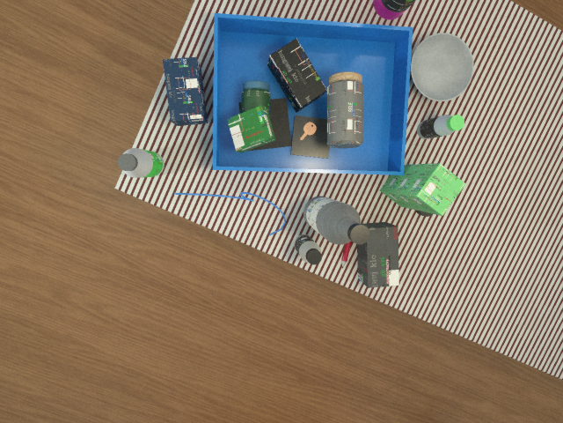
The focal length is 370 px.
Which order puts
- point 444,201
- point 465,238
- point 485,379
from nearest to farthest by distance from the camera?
1. point 444,201
2. point 465,238
3. point 485,379

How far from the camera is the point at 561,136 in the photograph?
2.918 ft

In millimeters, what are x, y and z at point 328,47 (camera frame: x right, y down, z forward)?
(103, -360, 809)

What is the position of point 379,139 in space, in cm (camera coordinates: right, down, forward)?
(22.4, -16.4, 84.3)

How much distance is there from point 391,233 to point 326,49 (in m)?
0.425

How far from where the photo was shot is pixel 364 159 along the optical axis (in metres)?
0.844

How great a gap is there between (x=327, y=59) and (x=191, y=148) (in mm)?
358

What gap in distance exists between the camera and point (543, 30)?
0.857 m

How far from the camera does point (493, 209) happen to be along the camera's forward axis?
0.892 m

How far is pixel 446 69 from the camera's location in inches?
33.06

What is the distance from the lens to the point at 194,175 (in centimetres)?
81.3

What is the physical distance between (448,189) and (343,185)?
0.778 feet

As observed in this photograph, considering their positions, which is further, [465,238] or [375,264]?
[465,238]

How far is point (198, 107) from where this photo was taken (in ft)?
2.375

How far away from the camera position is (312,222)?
73.4 centimetres

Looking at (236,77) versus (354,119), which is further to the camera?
(236,77)

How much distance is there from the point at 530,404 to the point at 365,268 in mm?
1723
